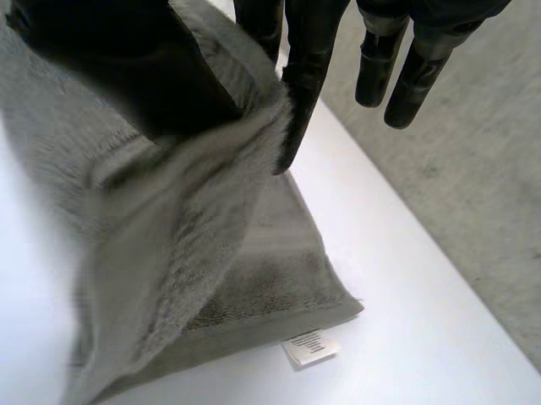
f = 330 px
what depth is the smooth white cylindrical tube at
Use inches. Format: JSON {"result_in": null}
